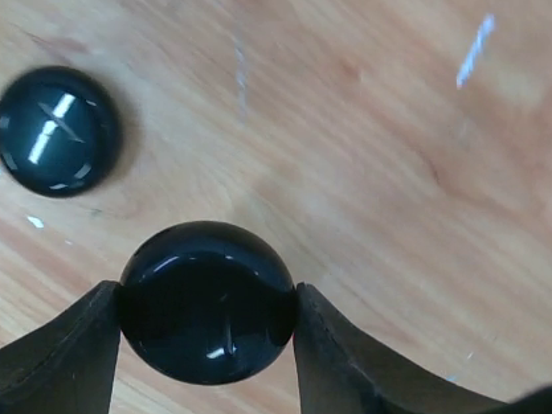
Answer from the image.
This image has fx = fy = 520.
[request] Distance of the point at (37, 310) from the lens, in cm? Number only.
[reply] 21.4
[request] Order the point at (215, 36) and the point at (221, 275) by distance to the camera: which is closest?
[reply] point at (221, 275)
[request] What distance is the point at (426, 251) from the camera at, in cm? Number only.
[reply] 22.1
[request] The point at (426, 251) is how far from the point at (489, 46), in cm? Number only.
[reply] 8.4
